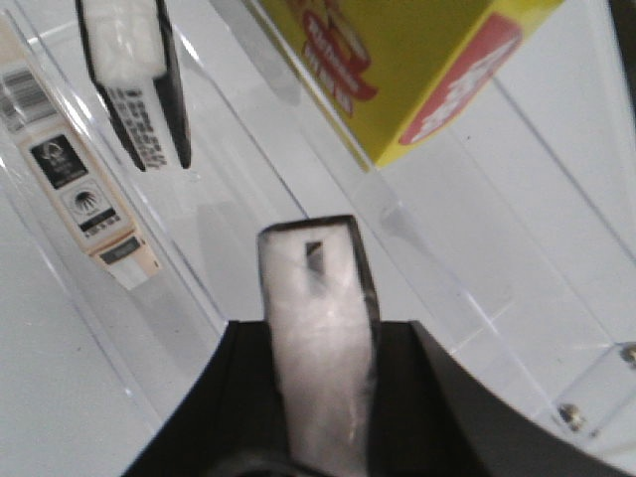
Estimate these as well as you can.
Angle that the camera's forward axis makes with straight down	18°
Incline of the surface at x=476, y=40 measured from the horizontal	90°
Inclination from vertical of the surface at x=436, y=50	5°
